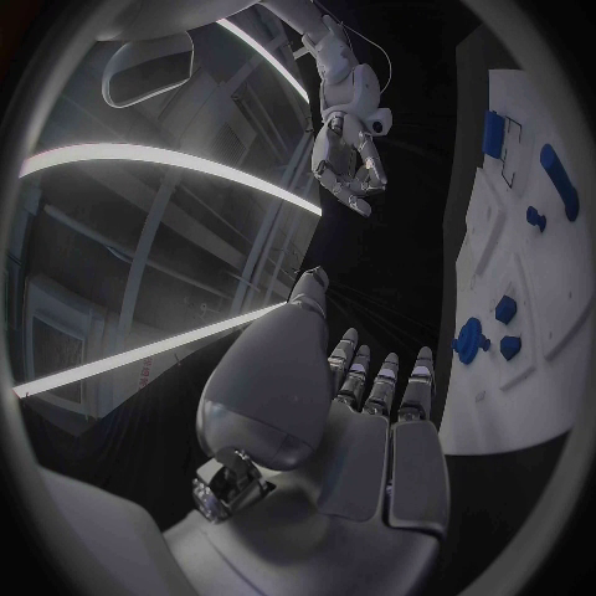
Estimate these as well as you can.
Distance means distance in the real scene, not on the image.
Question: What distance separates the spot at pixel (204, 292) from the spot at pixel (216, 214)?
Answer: approx 92.3 cm

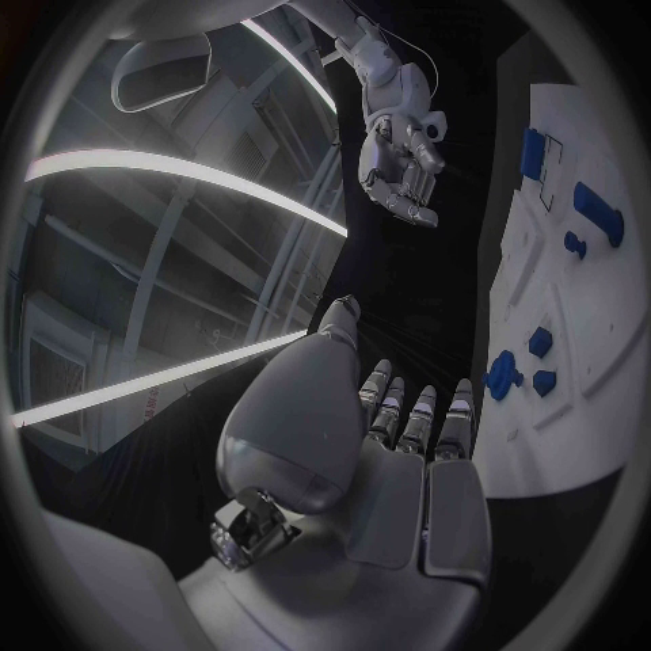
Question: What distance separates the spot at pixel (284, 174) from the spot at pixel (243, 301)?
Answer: approx 166.9 cm

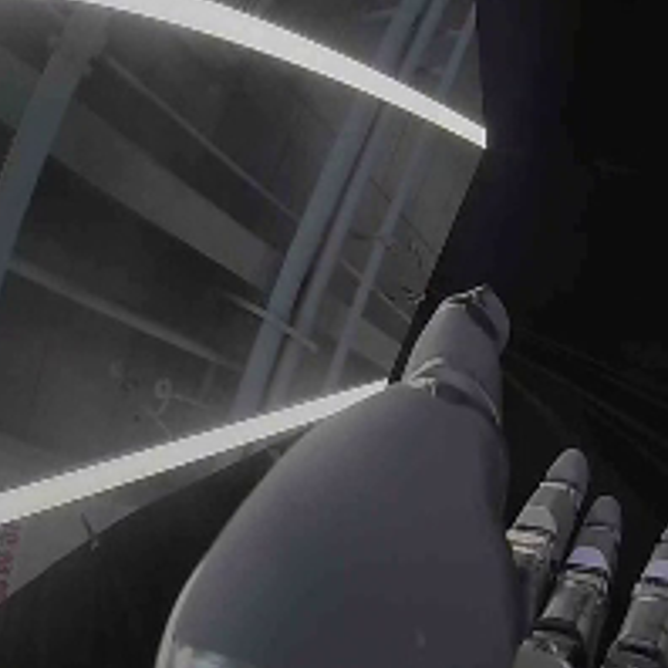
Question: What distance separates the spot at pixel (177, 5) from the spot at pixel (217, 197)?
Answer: approx 109.7 cm

